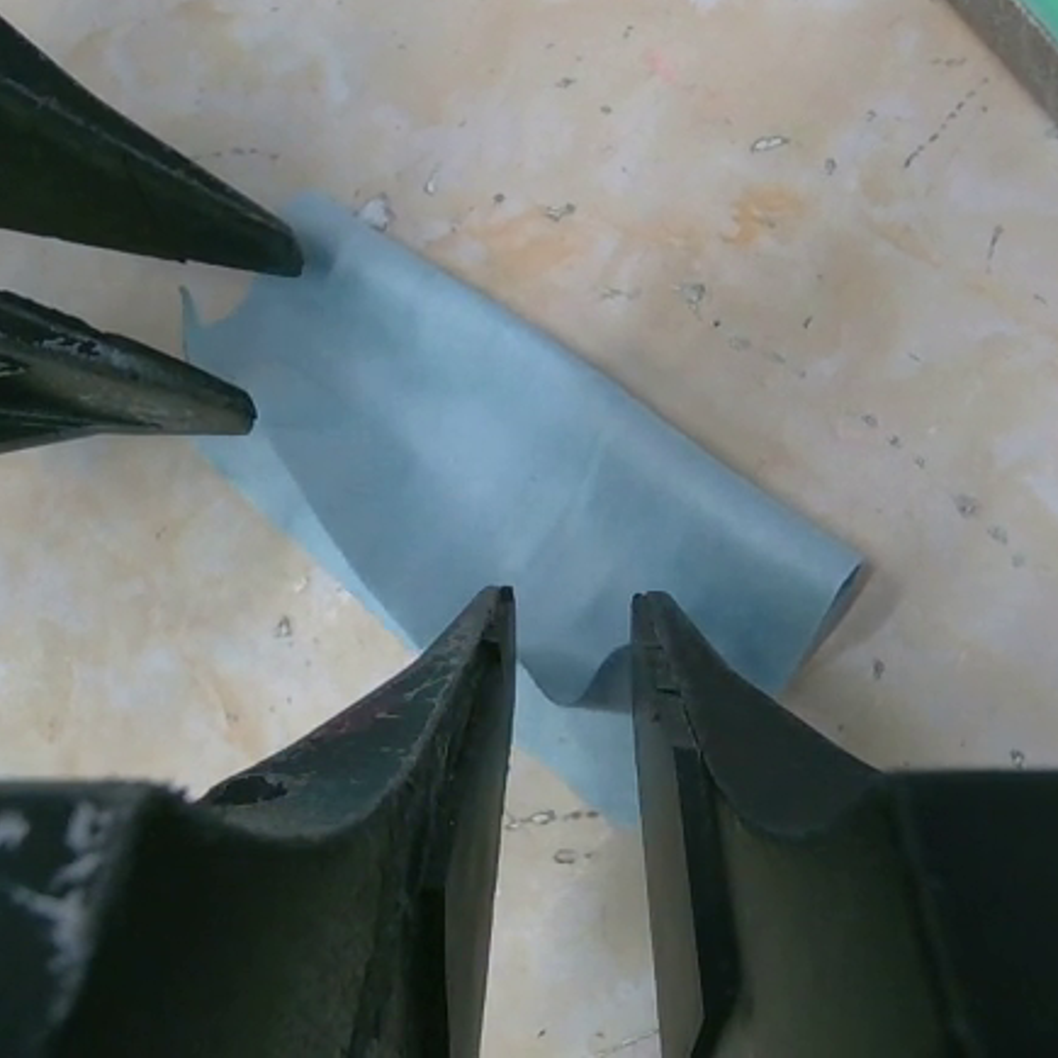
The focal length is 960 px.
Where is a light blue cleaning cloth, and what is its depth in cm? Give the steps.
Pixel: (439, 451)
Opposite edges: (383, 616), (591, 369)
Size in pixels = √((591 − 383)² + (616 − 369)²) = 323 px
Real size ≈ 6.3 cm
Distance from the camera = focal length × real size / size in pixels = 960 × 6.3 / 323 = 18.7 cm
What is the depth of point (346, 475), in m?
0.20
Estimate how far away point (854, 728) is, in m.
0.16
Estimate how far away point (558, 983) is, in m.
0.17
